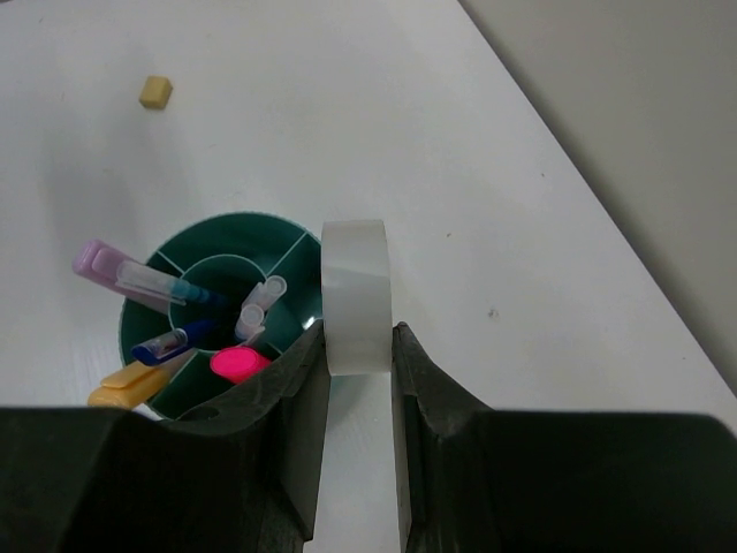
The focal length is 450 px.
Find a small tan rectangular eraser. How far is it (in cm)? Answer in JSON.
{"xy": [157, 89], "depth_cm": 46.6}
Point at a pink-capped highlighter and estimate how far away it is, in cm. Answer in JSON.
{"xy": [98, 262], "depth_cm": 25.9}
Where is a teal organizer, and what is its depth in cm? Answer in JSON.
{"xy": [236, 264], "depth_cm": 28.2}
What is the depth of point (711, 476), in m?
0.031
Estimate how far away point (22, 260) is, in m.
0.410
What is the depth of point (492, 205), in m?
0.423
